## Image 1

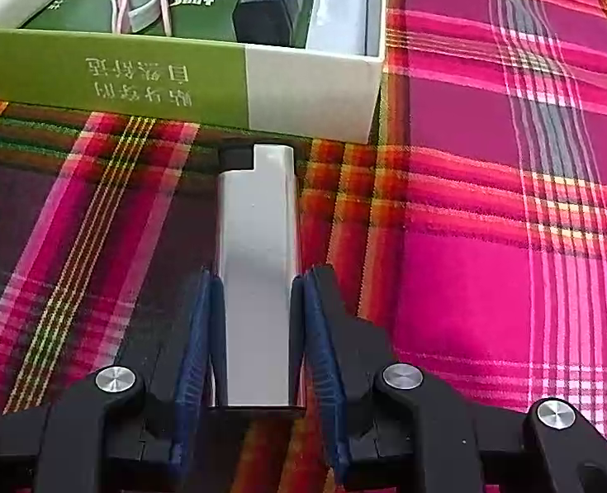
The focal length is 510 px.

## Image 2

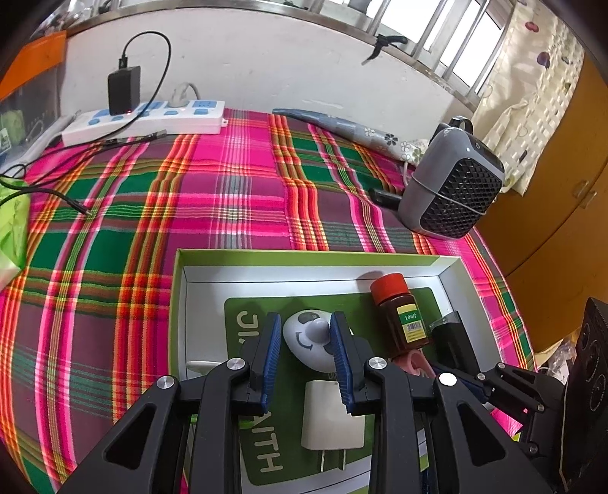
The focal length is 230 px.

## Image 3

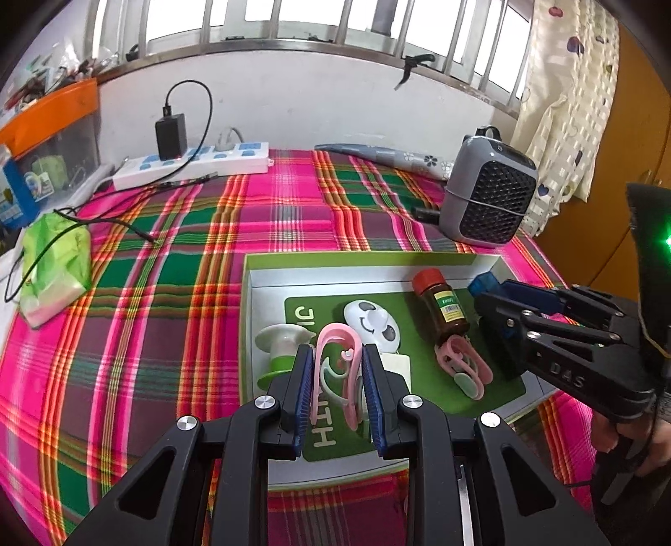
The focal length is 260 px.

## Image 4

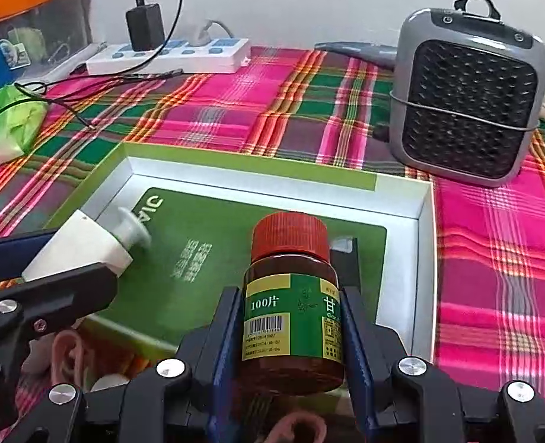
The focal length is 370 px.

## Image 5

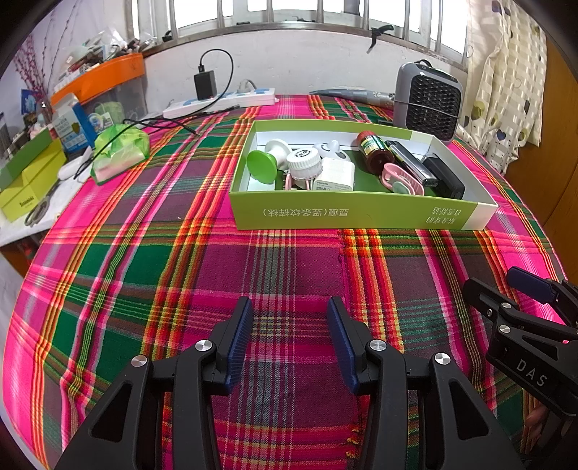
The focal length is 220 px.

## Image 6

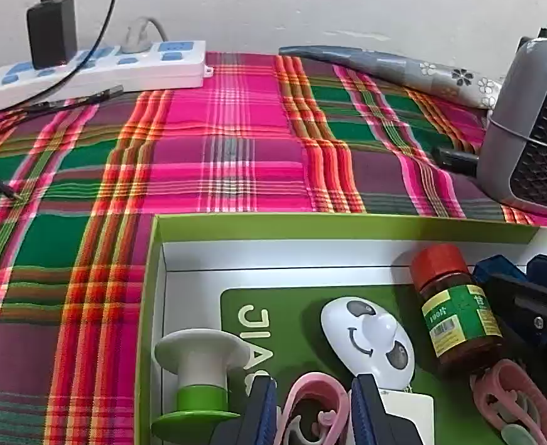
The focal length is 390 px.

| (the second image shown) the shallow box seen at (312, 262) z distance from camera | 5.8 inches |
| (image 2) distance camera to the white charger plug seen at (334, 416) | 3.9 inches |
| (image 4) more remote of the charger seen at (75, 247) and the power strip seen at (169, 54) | the power strip |
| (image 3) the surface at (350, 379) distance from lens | 4.6 inches |
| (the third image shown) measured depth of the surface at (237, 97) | 15.3 inches |
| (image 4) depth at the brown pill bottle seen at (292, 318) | 3.8 inches |
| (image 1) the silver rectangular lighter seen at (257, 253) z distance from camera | 4.9 inches |
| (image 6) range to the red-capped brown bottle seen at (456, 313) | 5.6 inches |
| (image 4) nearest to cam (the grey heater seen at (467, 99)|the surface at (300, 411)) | the surface at (300, 411) |
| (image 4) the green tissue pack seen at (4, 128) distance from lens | 12.5 inches |
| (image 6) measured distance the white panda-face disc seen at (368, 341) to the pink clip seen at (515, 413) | 2.8 inches |
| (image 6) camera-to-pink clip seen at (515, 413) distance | 4.6 inches |
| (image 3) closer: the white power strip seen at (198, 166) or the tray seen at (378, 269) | the tray |
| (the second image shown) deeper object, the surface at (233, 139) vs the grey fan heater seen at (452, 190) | the surface at (233, 139) |
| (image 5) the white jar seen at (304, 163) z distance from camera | 6.3 inches |
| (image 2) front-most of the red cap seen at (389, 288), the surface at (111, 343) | the surface at (111, 343) |
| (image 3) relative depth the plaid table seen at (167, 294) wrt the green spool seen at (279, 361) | 1.7 inches |
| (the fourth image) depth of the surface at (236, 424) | 5.8 inches |
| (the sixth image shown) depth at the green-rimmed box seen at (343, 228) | 6.6 inches |
